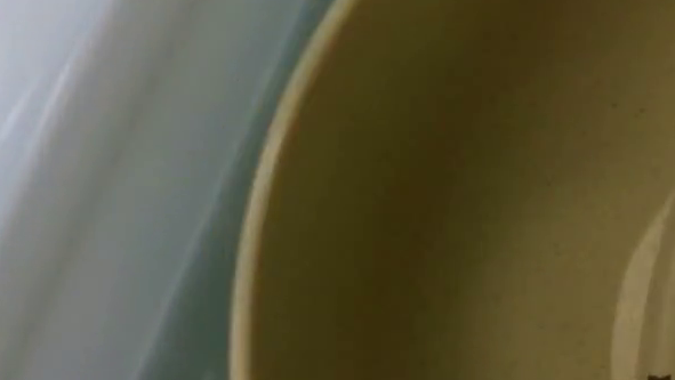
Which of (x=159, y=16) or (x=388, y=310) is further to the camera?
(x=388, y=310)

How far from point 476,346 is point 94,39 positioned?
5.21 inches

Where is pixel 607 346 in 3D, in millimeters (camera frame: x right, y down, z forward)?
(67, 39, 259)

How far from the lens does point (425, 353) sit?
246 millimetres

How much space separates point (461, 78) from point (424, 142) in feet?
0.056

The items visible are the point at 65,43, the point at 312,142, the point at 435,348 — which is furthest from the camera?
the point at 435,348

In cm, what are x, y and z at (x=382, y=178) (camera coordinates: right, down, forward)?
(1.0, -0.3, 23.2)

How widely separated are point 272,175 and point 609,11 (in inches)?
3.93

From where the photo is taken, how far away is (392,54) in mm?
218

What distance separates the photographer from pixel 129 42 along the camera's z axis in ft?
0.556

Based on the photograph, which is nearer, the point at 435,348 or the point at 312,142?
the point at 312,142

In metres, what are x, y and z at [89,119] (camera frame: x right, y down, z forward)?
(-0.041, -0.012, 0.169)

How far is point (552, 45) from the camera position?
0.248 m

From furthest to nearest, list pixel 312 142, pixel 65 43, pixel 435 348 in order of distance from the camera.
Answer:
pixel 435 348
pixel 312 142
pixel 65 43

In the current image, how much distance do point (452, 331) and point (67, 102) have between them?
0.404 feet

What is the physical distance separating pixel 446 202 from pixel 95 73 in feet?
0.355

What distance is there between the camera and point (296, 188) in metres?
0.209

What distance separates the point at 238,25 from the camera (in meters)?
0.213

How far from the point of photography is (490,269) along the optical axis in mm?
257

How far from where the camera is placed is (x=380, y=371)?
0.773ft

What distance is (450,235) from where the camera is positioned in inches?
9.90

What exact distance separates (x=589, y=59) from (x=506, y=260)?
53mm
